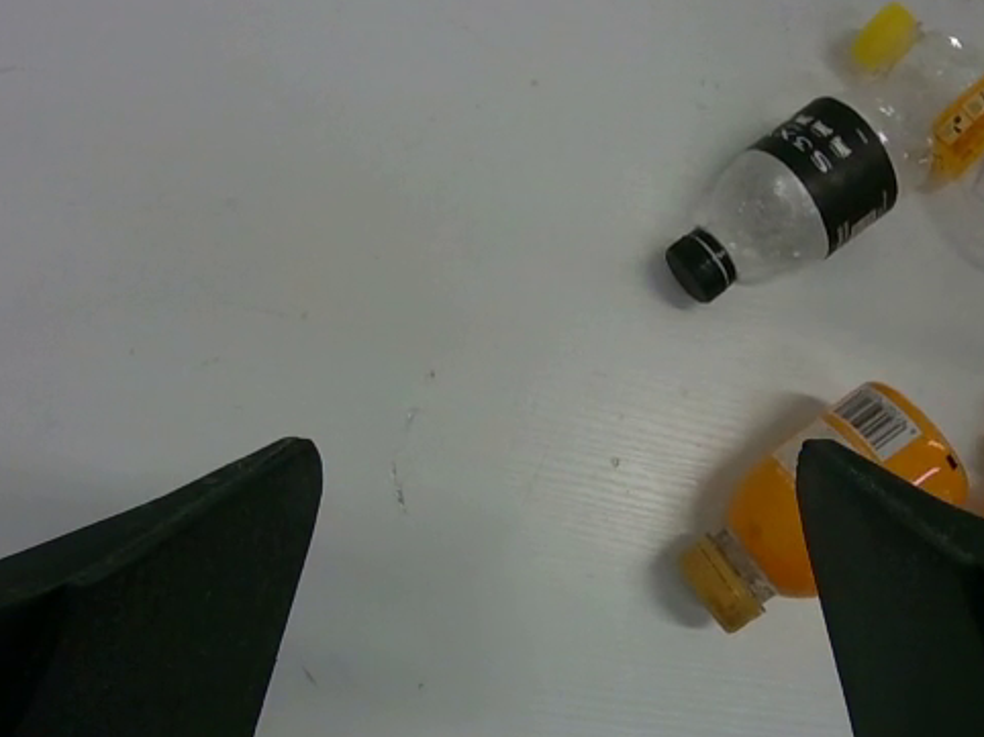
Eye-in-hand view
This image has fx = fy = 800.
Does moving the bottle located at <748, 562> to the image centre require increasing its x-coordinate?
no

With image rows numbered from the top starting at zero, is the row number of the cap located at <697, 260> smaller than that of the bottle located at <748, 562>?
yes

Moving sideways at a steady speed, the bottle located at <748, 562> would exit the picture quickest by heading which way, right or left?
right

